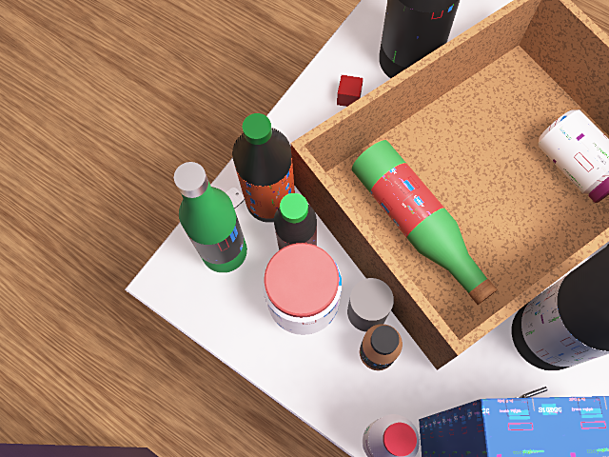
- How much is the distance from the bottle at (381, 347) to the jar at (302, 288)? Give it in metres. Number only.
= 0.105
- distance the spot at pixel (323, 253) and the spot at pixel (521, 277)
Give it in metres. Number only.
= 0.271
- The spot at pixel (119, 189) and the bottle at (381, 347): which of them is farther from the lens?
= spot at pixel (119, 189)
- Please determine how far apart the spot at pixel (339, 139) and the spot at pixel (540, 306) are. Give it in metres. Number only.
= 0.305
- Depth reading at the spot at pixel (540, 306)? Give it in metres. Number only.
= 0.668
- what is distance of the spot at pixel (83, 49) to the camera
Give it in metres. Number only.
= 1.784
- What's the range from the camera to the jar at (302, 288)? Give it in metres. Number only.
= 0.681
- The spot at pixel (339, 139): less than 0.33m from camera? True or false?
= false
